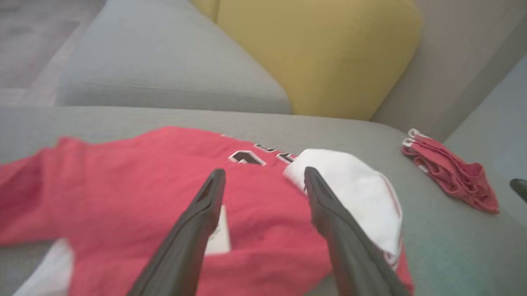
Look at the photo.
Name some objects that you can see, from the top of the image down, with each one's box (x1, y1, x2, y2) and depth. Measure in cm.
- yellow cushion: [217, 0, 422, 120]; 52.9 cm
- gray cushion: [56, 0, 291, 114]; 46.8 cm
- gray cushion: [0, 107, 527, 296]; 24.3 cm
- folded red cloth: [0, 127, 331, 296]; 12.6 cm
- folded red cloth: [402, 129, 499, 214]; 32.6 cm

